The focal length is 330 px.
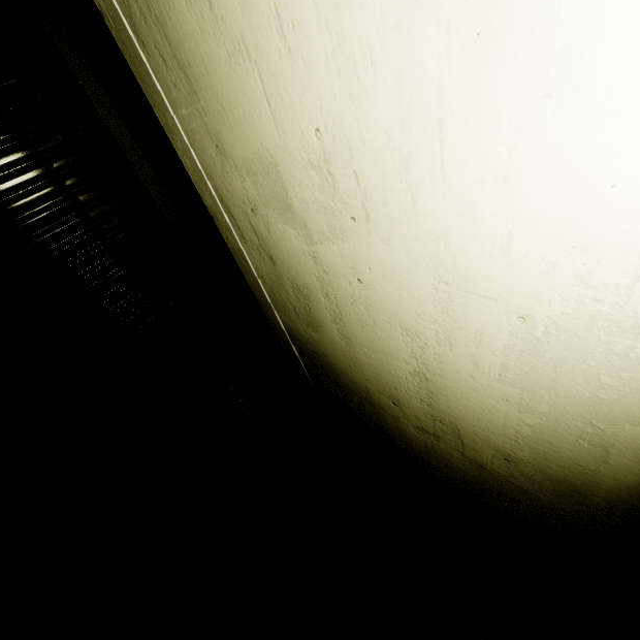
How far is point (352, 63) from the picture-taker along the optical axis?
139 centimetres

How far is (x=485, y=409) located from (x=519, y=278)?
3.90 feet

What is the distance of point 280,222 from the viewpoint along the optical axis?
2509mm

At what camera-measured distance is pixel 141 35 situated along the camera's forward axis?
2.17m

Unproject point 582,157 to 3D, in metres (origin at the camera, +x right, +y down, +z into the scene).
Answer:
(0.87, -0.54, 1.09)

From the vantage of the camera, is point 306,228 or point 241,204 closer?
point 306,228

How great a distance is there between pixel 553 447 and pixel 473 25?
2.29 m

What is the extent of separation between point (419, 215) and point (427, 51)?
0.65m

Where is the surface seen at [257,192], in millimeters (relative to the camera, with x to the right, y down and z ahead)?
(-459, -940, 2453)

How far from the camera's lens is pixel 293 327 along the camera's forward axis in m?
3.69

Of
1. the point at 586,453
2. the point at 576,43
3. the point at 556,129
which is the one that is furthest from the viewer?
the point at 586,453

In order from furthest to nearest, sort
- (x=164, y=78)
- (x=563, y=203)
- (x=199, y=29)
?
(x=164, y=78) → (x=199, y=29) → (x=563, y=203)

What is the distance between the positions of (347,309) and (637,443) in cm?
188

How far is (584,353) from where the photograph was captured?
1536 millimetres

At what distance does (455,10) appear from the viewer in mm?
1065

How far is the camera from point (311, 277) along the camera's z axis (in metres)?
2.73

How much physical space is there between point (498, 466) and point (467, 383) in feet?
3.29

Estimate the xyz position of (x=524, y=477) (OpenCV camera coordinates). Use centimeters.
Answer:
(161, 124, 256)

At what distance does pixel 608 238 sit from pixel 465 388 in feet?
4.54

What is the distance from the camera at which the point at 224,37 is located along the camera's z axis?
1.74m

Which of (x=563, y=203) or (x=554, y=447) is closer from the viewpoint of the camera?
(x=563, y=203)

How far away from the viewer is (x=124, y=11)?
2.13 metres

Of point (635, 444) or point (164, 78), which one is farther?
point (164, 78)
